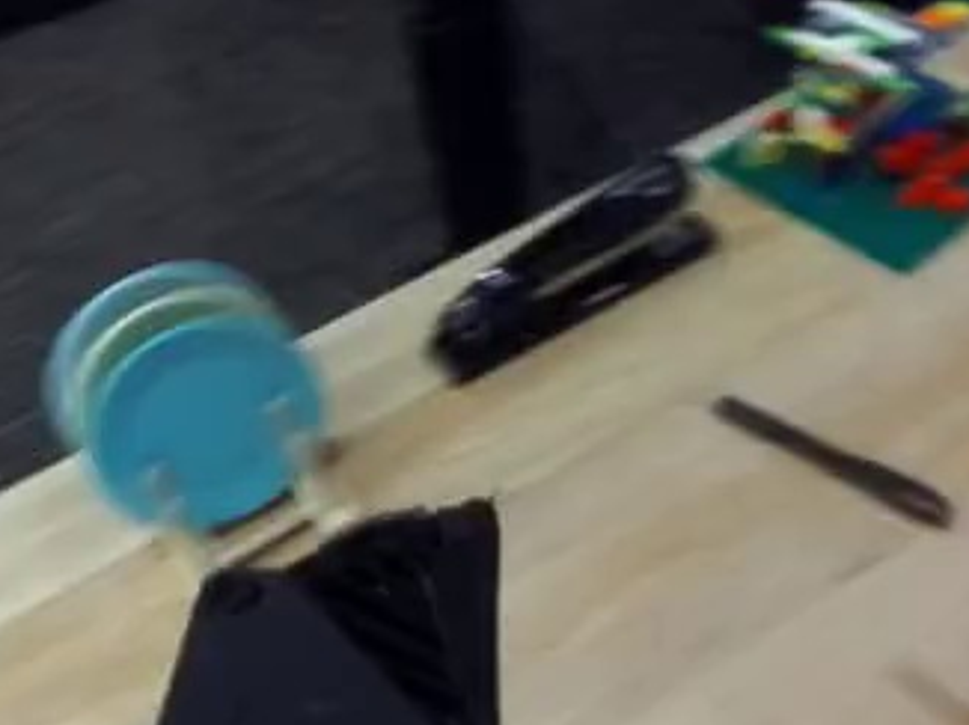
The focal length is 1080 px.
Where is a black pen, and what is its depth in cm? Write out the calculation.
Pixel: (836, 459)
Endpoints: (713, 399), (952, 519)
Size in the image = √((952 − 713)² + (519 − 399)²) = 267 px
True size ≈ 13.0 cm
Distance from the camera = focal length × true size / size in the image = 1080 × 13.0 / 267 = 52.6 cm
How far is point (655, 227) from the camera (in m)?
0.62
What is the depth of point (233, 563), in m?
0.54
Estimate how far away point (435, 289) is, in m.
0.66
